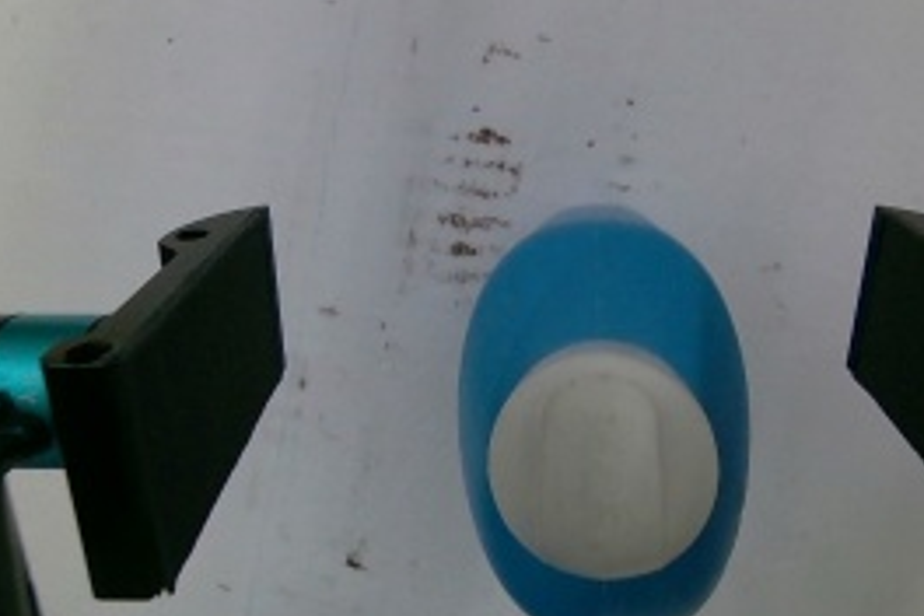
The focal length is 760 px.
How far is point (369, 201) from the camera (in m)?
0.31
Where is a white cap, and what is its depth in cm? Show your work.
Location: (603, 460)
Edges: (520, 382), (683, 545)
Size in the image = sqrt((683 - 520)^2 + (545 - 382)^2) = 231 px
Actual size: about 3.1 cm
Depth = focal length * actual size / size in the image = 760 * 3.1 / 231 = 10.2 cm
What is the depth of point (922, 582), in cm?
28.4
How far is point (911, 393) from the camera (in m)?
0.10
